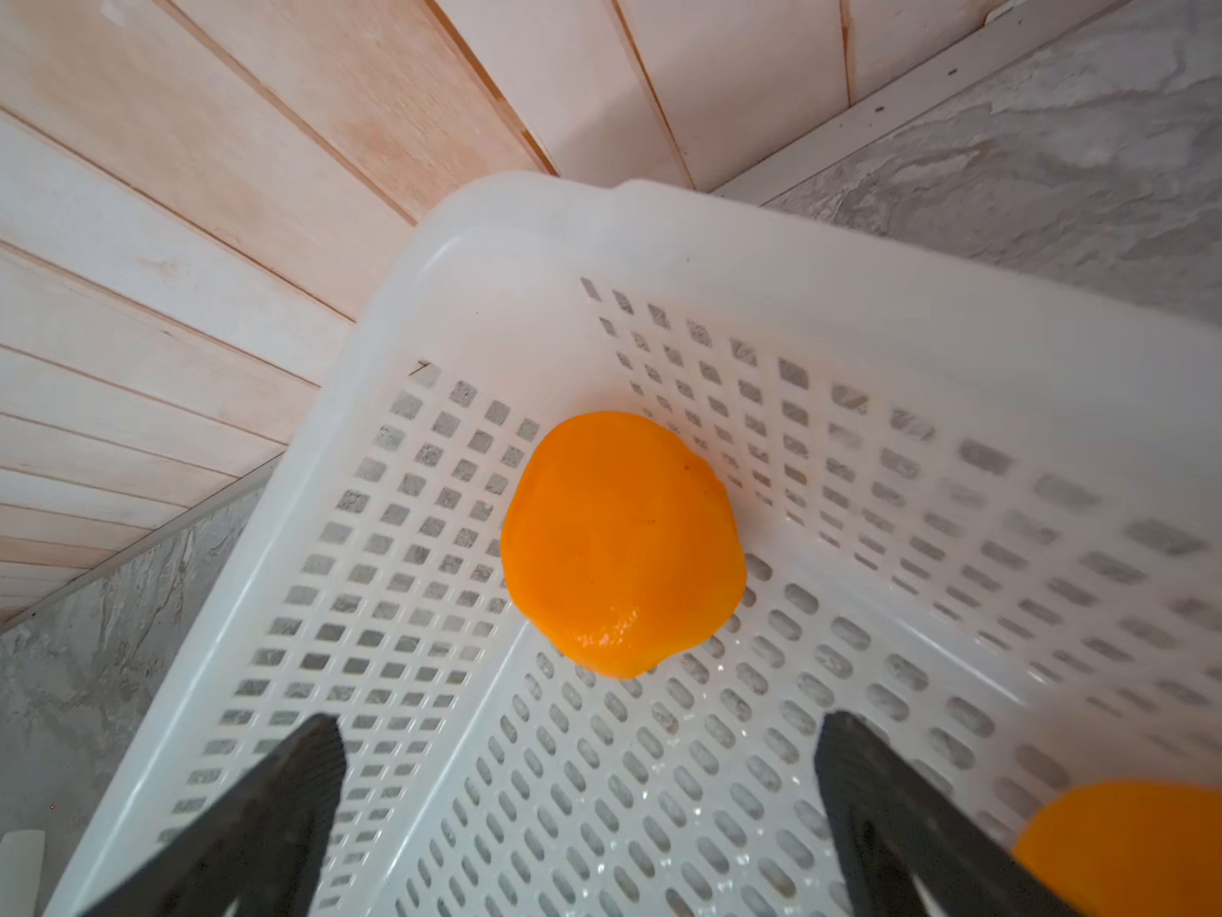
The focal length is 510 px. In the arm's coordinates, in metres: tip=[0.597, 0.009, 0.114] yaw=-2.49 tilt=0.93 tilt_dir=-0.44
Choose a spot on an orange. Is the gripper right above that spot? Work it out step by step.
Orange: pixel (622, 548)
Going straight down, the gripper lands at: (725, 701)
Gap right in the picture ≈ -0.008 m
Gap up in the picture ≈ 0.039 m
Picture right, in the arm's axes = (cos(yaw), sin(yaw)) = (cos(-2.49), sin(-2.49)) = (-0.795, -0.606)
Picture up, in the arm's axes = (-sin(yaw), cos(yaw)) = (0.606, -0.795)
Move = gap right × picture right + gap up × picture up = -0.008 × (-0.795, -0.606) + 0.039 × (0.606, -0.795) = (0.030, -0.026) m
Target = tip + move = (0.597, 0.009) + (0.030, -0.026) = (0.627, -0.017) m
Distance to move = √(0.030² + (-0.026)²) = 0.040 m
Lined up (within 0.02 m)? 0.040 ≥ 0.02, so no
